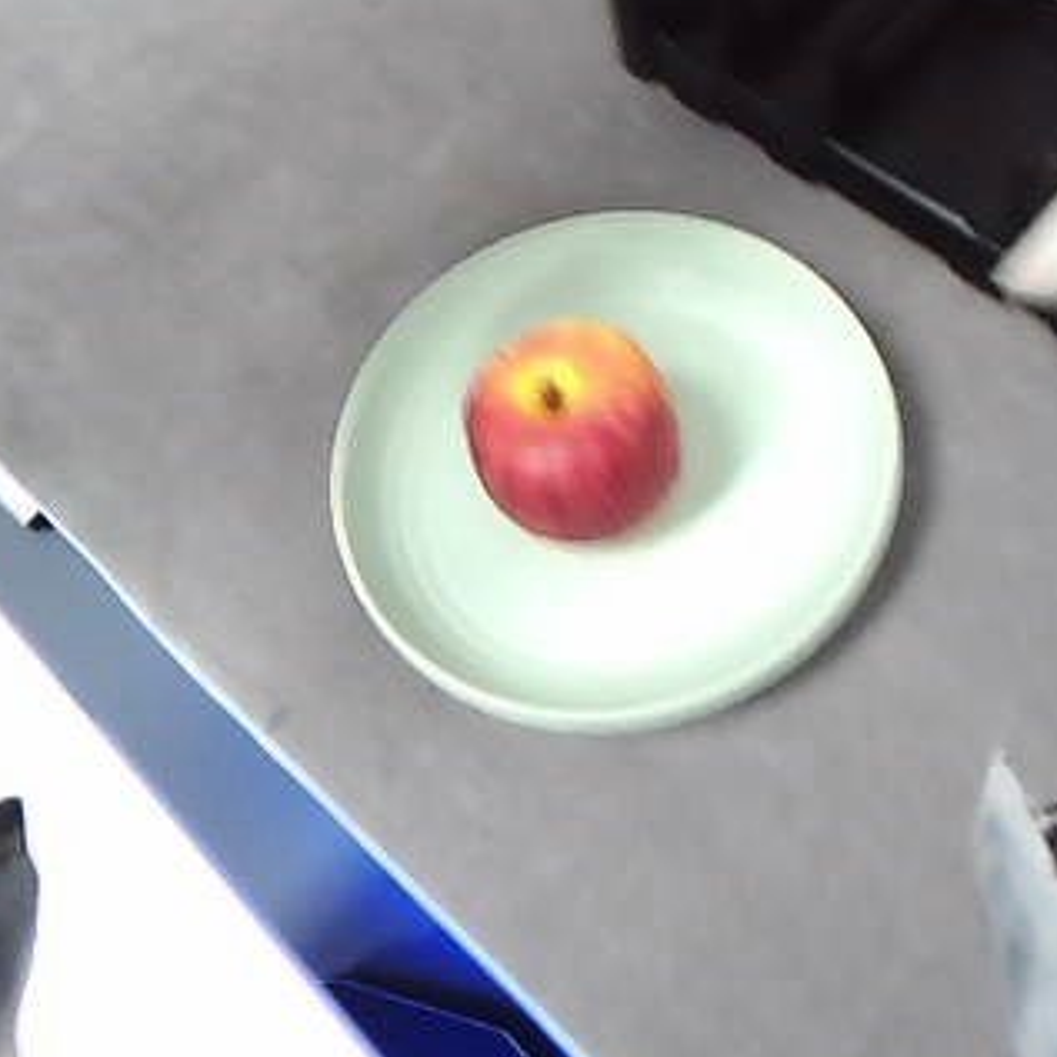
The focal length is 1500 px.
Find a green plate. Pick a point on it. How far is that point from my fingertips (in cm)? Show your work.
Where the fingertips would meet: pixel (518, 838), depth ≈ 13.4 cm
Green plate: pixel (661, 621), depth ≈ 52.0 cm
Ahead = object depth - fingertip depth = 52.0 - 13.4 = 38.6 cm
Right of the fingertips ≈ 4.9 cm
Down from the fingertips ≈ 0.0 cm
Total distance = √(ahead² + right² + down²) = √(38.6² + 4.9² + 0.0²) = 38.9 cm
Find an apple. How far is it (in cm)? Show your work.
Location: (571, 421)
Edge pixels: (523, 334), (622, 530)
Span in pixels = √((622 - 523)² + (530 - 334)²) = 220 px
True span ≈ 7.4 cm
Depth = focal length × true span / span in pixels = 1500 × 7.4 / 220 = 50.5 cm
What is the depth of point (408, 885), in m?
0.506
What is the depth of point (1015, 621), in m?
0.501
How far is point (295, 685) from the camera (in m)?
0.542
